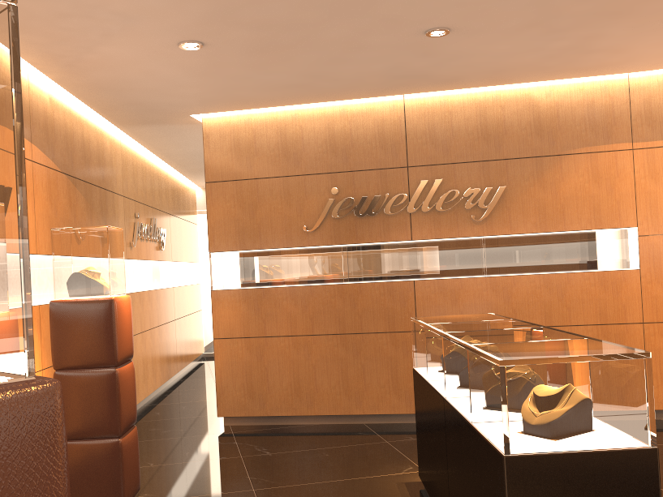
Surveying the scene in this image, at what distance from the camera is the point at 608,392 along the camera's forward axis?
9.33ft

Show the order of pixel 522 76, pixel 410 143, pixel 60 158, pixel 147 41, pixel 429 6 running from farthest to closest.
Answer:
pixel 410 143
pixel 522 76
pixel 60 158
pixel 147 41
pixel 429 6

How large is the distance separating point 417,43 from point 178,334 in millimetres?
7272

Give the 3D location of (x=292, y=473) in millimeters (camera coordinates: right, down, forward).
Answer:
(-310, 1793, 5689)

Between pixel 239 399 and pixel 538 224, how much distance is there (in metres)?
3.53

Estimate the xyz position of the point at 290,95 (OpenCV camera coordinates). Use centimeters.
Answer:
(-39, -148, 698)

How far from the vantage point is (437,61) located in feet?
20.0

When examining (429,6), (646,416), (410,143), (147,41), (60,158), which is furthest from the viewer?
(410,143)

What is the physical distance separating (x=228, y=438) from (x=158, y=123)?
3.48 meters

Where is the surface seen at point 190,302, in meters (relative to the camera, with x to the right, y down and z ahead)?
(-2.51, 0.96, 12.69)

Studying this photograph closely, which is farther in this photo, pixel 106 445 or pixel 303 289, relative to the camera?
pixel 303 289

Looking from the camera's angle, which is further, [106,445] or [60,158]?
[60,158]

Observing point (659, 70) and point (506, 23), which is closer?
point (506, 23)

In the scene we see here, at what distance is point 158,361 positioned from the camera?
32.4ft

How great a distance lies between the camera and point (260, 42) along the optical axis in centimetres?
532

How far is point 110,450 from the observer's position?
490cm

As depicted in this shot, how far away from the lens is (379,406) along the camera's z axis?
24.0 ft

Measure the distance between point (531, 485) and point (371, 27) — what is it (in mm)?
3441

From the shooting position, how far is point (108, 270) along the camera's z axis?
4.98m

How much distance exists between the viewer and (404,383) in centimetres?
728

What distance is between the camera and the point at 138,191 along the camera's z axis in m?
9.23

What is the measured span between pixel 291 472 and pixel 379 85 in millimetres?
3580

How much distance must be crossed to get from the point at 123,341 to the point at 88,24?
2168 millimetres
